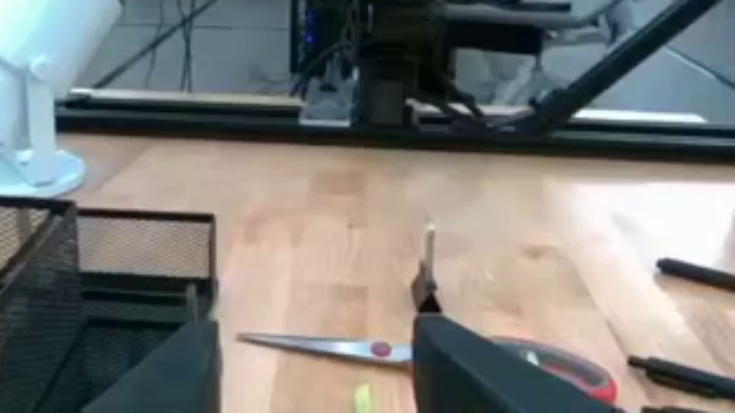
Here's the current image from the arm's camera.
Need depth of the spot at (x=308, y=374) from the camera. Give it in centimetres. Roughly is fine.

39 cm

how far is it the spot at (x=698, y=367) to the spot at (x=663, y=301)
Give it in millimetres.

70 mm

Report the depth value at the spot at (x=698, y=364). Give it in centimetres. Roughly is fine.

43 cm

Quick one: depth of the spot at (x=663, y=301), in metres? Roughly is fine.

0.50 m

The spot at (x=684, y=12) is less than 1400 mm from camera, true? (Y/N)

Y

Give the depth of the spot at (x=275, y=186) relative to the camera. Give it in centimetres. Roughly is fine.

63 cm

